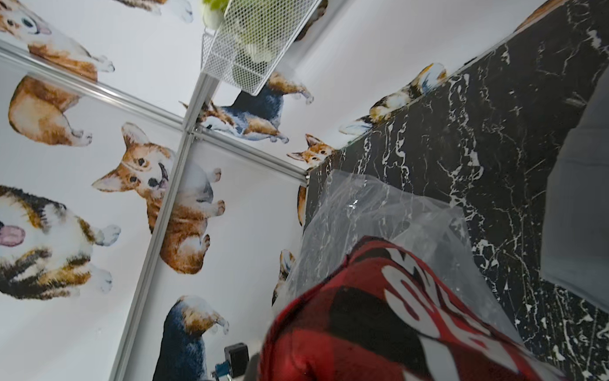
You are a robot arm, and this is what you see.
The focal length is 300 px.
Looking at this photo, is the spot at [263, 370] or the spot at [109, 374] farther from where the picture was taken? The spot at [109, 374]
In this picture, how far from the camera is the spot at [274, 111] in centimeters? 80.8 centimeters
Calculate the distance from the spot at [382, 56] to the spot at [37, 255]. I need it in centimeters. 85.7 centimeters
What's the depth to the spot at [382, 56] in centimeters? 62.1 centimeters
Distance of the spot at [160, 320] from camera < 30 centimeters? No
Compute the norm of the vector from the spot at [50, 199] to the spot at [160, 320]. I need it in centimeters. 38.3 centimeters
